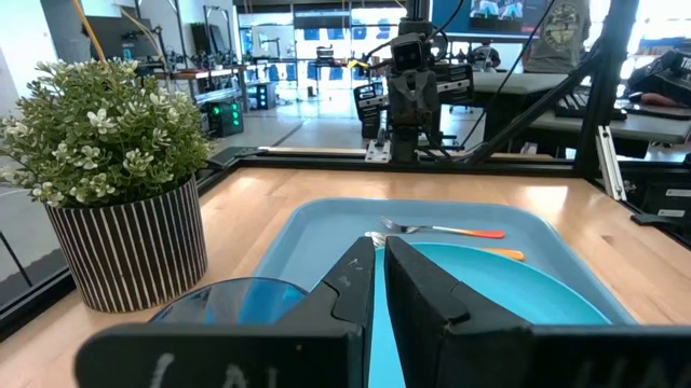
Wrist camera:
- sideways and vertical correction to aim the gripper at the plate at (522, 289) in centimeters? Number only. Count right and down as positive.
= [+16.7, +15.5]
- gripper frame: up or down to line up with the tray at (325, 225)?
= down
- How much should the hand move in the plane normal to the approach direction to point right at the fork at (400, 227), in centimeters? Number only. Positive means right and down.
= [+6.2, +15.6]
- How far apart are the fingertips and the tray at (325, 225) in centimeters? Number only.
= 40.4
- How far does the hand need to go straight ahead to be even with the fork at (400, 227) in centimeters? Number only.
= 36.0
